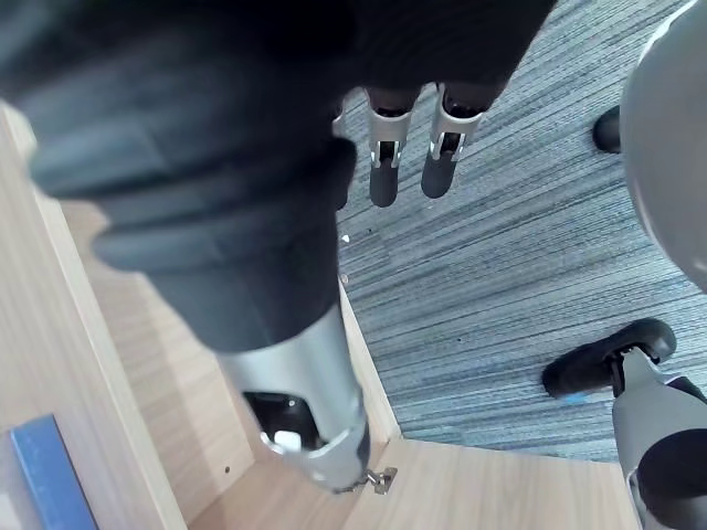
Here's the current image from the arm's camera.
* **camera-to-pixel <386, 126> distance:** 138 millimetres.
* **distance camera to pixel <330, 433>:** 75 millimetres.
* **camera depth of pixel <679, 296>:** 473 millimetres.
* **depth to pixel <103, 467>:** 325 millimetres.
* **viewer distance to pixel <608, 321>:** 516 millimetres.
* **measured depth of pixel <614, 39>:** 456 millimetres.
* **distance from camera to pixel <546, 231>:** 532 millimetres.
